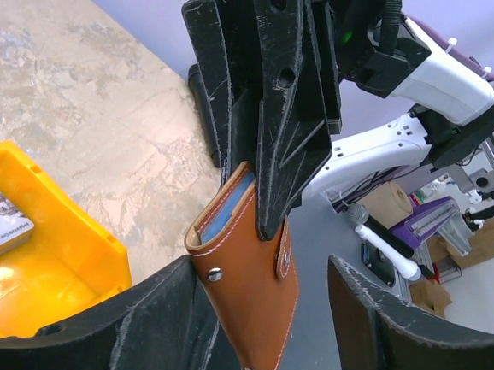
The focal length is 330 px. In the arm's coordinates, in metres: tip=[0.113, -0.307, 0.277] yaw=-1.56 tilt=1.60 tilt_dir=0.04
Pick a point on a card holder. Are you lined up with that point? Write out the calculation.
Card holder: pixel (248, 273)
Spot straight below the gripper: (247, 272)
Offset right in the image ~ 0.002 m
Offset up in the image ~ 0.001 m
Image right, in the arm's axes = (cos(yaw), sin(yaw)) = (cos(-1.56), sin(-1.56)) = (0.011, -1.000)
Image up, in the arm's axes = (-sin(yaw), cos(yaw)) = (1.000, 0.011)
Move = offset right * image right + offset up * image up = 0.002 * (0.011, -1.000) + 0.001 * (1.000, 0.011) = (0.001, -0.002) m
Target = tip + move = (0.113, -0.307) + (0.001, -0.002) = (0.114, -0.309) m
Length of the move = sqrt(0.001**2 + (-0.002)**2) = 0.002 m
Lined up (within 0.02 m)? 0.002 < 0.02, so yes
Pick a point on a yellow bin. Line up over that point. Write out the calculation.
Yellow bin: pixel (71, 265)
Spot straight below the gripper: (247, 272)
Offset right in the image ~ -0.051 m
Offset up in the image ~ 0.107 m
Image right, in the arm's axes = (cos(yaw), sin(yaw)) = (cos(-1.56), sin(-1.56)) = (0.011, -1.000)
Image up, in the arm's axes = (-sin(yaw), cos(yaw)) = (1.000, 0.011)
Move = offset right * image right + offset up * image up = -0.051 * (0.011, -1.000) + 0.107 * (1.000, 0.011) = (0.106, 0.052) m
Target = tip + move = (0.113, -0.307) + (0.106, 0.052) = (0.219, -0.255) m
Length of the move = sqrt(0.106**2 + 0.052**2) = 0.118 m
Lined up already (within 0.02 m)? 0.118 >= 0.02, so no
